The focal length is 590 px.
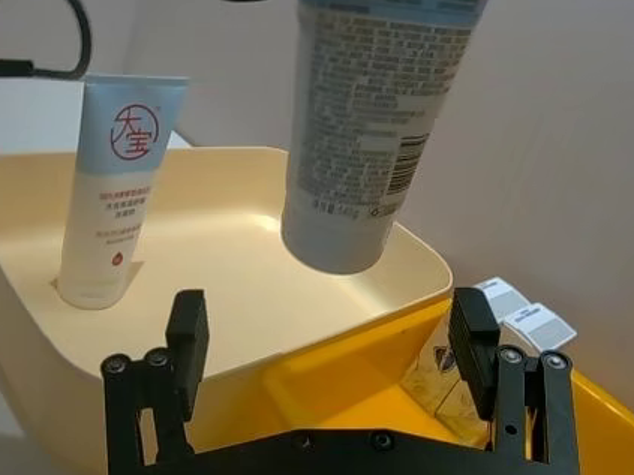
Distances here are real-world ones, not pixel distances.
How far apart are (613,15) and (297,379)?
1.084ft

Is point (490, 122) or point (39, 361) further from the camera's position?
point (490, 122)

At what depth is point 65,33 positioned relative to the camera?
0.77 m

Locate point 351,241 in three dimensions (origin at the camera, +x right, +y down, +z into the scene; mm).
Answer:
(14, 2, 244)

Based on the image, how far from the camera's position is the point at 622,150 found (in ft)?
1.38

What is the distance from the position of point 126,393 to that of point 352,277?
447 mm

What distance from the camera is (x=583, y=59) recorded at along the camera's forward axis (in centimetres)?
42.7

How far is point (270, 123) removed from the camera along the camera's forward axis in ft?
2.15

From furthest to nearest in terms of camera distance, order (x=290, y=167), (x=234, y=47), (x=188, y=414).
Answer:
(x=234, y=47) → (x=290, y=167) → (x=188, y=414)

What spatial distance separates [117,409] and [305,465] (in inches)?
1.85

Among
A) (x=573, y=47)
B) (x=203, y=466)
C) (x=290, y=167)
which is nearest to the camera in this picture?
(x=203, y=466)

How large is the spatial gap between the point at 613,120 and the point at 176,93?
1.012ft

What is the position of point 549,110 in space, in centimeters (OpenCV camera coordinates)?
(17.7, -9.8, 45.0)

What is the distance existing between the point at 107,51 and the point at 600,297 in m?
0.71

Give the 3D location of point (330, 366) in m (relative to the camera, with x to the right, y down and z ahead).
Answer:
(0.008, 0.079, 0.370)

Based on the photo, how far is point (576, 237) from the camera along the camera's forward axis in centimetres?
45.1

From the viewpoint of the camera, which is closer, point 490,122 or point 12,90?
point 490,122

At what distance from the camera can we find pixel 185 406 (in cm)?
14.3

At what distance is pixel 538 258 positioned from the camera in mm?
473

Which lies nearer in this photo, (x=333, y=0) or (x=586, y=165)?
(x=333, y=0)

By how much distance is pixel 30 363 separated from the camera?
308 millimetres

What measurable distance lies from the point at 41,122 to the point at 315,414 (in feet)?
1.52

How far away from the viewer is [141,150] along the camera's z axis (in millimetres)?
389
